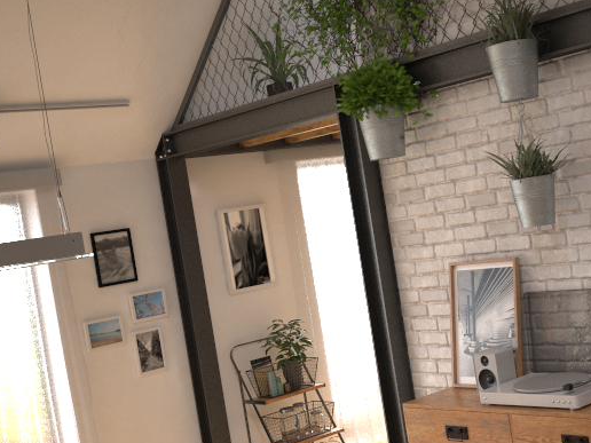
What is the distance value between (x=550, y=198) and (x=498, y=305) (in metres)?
0.65

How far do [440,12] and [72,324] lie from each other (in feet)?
9.62

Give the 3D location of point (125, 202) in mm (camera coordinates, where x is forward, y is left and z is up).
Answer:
(6484, 1055, 120)

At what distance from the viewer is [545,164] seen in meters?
4.06

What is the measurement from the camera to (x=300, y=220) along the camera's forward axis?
7.27 meters

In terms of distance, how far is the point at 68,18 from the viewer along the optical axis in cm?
545

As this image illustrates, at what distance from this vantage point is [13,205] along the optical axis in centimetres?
600

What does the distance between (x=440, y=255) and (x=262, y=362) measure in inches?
90.5

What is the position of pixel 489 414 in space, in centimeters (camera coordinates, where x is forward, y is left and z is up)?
(408, -79, -79)

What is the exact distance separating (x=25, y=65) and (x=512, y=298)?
287 cm

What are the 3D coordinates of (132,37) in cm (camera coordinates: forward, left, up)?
(577, 90, 102)

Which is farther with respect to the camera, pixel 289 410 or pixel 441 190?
pixel 289 410

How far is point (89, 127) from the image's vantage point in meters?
6.13

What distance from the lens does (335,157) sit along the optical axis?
24.6 feet

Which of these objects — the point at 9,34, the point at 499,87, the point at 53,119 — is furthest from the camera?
the point at 53,119

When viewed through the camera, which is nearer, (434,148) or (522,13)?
(522,13)

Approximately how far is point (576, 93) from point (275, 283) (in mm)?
3389

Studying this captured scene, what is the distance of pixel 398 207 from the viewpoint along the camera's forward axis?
5.02 m

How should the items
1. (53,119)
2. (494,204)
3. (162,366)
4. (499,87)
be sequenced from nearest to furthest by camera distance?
(499,87)
(494,204)
(53,119)
(162,366)

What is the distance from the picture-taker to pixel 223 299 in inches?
270

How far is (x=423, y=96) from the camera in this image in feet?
15.7

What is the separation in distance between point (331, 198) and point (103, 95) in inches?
81.9

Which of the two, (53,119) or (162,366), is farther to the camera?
(162,366)
